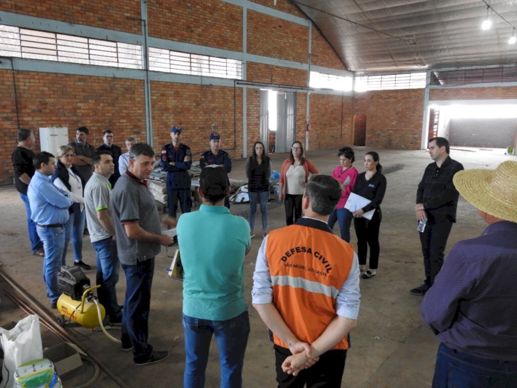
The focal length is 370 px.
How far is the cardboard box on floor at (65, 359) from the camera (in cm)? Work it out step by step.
Endpoints: (53, 345), (74, 370)
Actual size ≈ 23.2 cm
Size in the image = √((74 - 53)² + (370 - 345)²) = 33 px
Depth = focal length · actual size / size in the image = 370 · 23.2 / 33 = 260.1 cm
